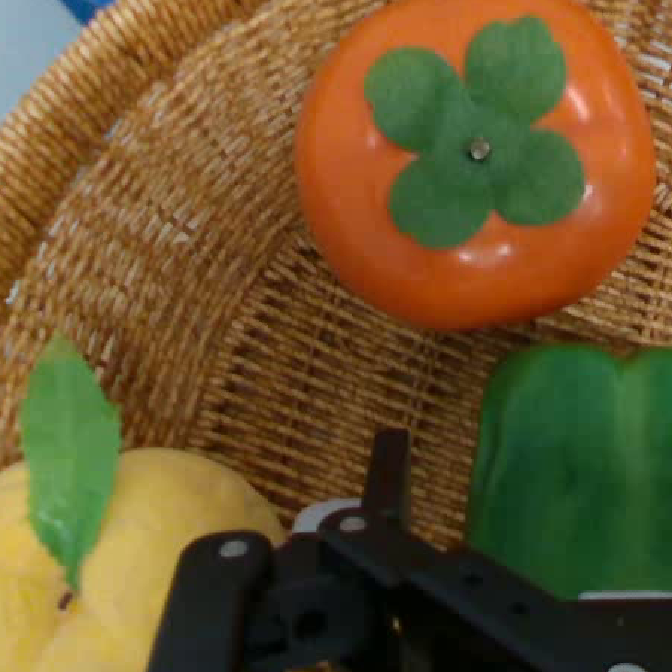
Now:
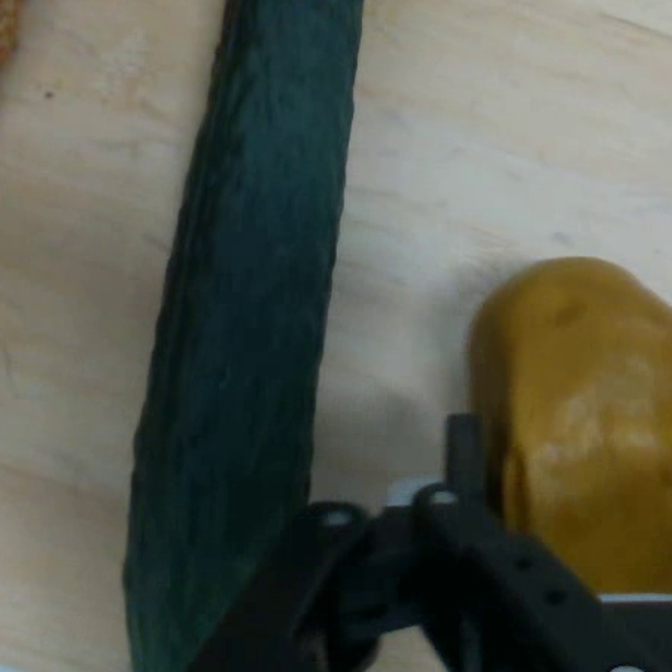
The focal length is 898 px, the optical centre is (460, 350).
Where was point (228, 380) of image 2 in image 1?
out of view
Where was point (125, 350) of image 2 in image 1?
out of view
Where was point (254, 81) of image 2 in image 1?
out of view
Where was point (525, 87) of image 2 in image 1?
out of view
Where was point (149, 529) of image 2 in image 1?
out of view
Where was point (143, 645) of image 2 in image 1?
out of view
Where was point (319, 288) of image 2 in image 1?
out of view
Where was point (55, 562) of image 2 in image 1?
out of view
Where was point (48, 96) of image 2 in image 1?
out of view
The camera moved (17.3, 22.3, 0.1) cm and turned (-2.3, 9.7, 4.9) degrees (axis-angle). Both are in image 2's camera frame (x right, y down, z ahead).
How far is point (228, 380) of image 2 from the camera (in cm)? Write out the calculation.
In image 1: out of view, so can't triangulate
Depth ≈ 20.4 cm
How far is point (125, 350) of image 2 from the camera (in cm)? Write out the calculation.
In image 1: out of view, so can't triangulate
Depth ≈ 23.5 cm
